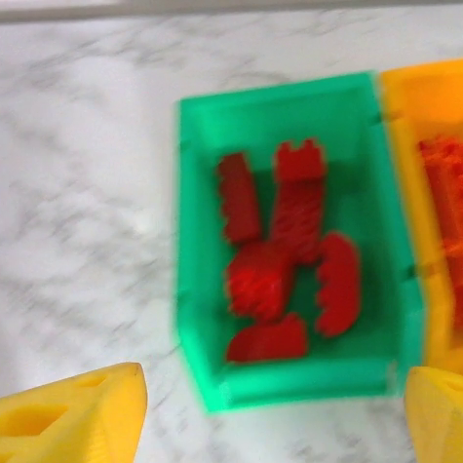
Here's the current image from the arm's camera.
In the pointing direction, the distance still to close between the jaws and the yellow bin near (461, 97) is 18cm.
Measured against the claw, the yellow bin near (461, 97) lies right.
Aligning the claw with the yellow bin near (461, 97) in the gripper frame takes 11cm right and 5cm up.
